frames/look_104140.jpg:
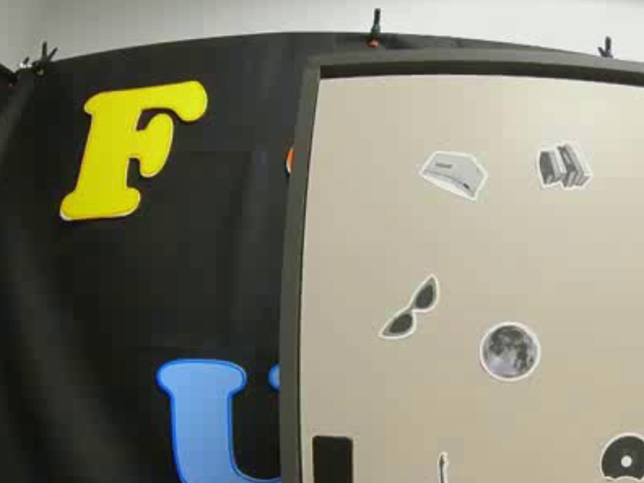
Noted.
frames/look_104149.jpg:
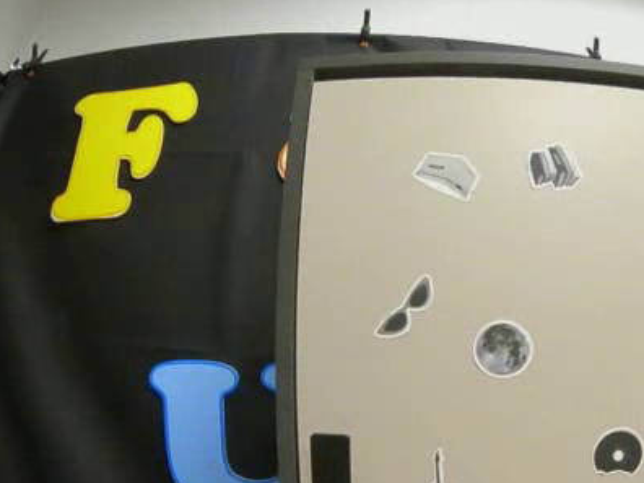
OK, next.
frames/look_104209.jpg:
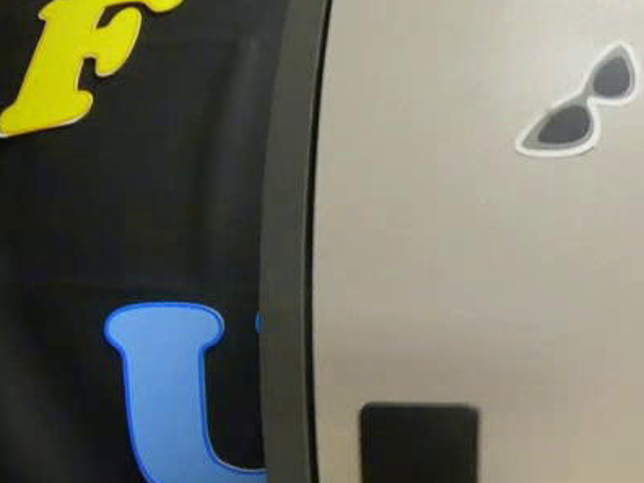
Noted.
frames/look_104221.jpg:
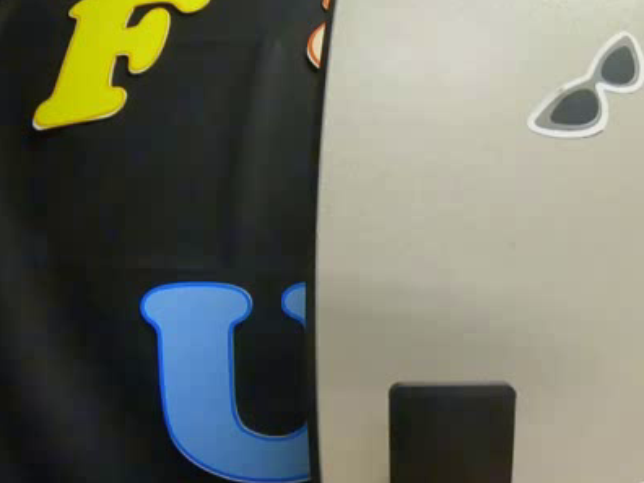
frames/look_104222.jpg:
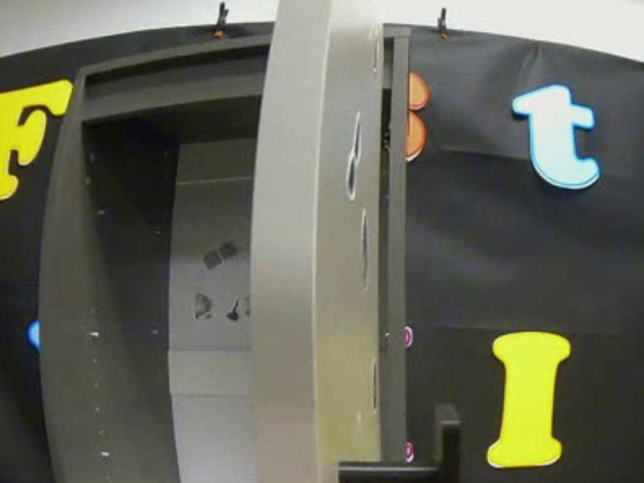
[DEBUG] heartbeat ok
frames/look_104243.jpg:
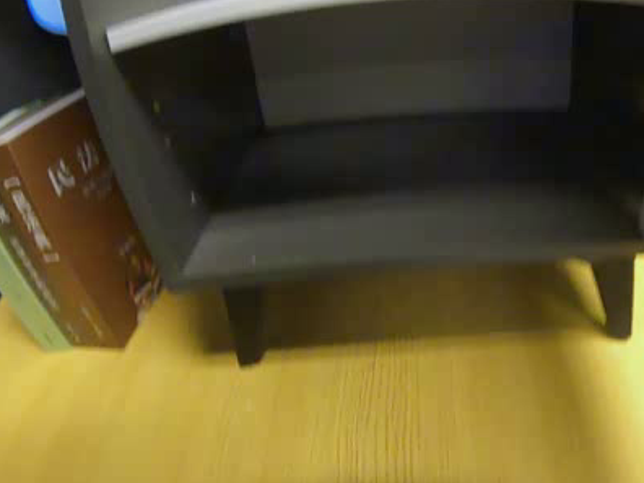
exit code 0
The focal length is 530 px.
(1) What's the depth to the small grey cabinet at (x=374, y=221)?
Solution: Approximately 39.7 cm.
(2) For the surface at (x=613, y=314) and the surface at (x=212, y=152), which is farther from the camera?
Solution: The surface at (x=212, y=152).
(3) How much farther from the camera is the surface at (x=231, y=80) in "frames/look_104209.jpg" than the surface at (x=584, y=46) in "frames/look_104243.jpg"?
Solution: 17.1 cm.
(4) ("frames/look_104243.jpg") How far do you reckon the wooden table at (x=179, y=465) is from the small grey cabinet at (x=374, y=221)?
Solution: Approximately 25.8 cm.
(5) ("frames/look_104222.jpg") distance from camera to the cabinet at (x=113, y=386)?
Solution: Approximately 62.1 cm.
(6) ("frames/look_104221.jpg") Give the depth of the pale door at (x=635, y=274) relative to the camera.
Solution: Approximately 15.3 cm.
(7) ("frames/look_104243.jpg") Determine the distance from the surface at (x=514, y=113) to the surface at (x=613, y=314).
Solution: Approximately 30.9 cm.
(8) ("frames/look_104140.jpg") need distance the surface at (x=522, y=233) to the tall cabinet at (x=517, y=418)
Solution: Approximately 14.8 cm.
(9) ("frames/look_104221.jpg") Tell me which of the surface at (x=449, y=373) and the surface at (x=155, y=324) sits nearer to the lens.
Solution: The surface at (x=449, y=373).
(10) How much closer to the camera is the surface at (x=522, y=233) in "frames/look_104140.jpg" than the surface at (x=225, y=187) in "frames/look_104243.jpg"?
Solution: 14.1 cm.
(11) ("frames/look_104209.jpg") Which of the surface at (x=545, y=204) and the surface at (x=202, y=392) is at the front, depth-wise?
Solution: The surface at (x=545, y=204).
